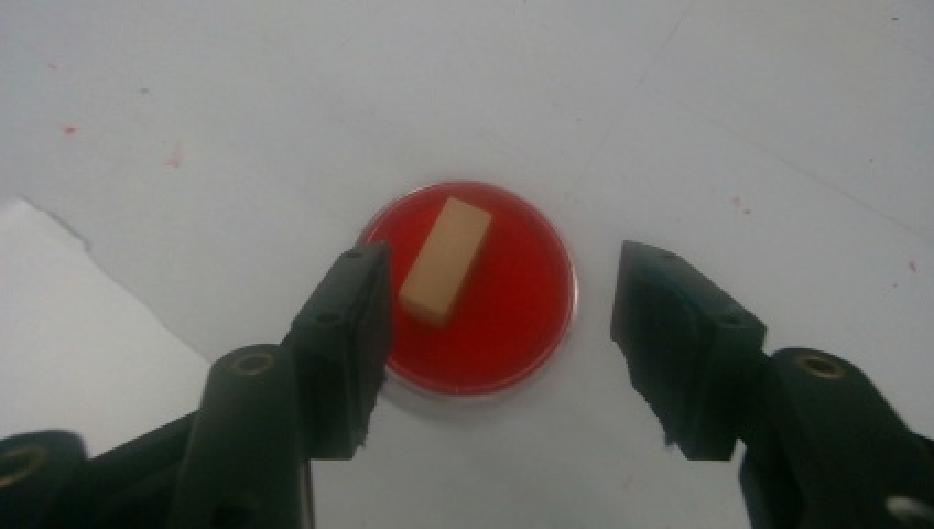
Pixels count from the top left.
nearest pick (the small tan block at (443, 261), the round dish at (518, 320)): small tan block
